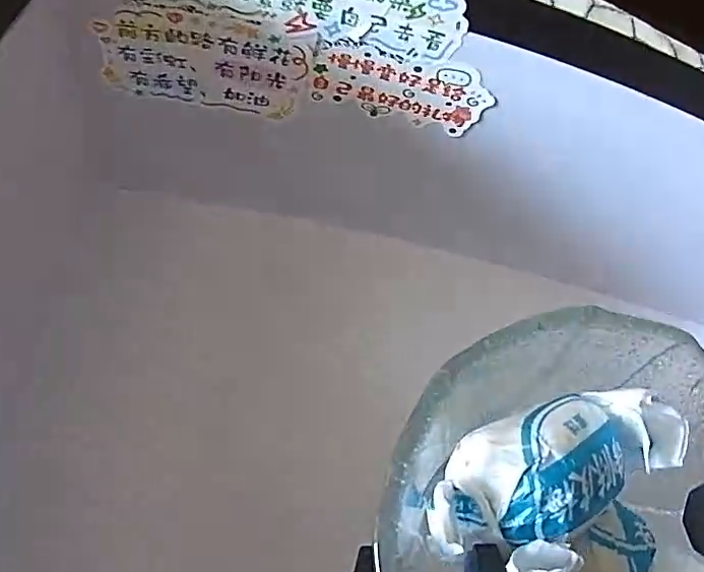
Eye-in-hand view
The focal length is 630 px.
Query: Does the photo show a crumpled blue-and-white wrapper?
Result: yes
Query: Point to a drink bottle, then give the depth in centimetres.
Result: I can't answer that: there isn't a drink bottle in the photo.
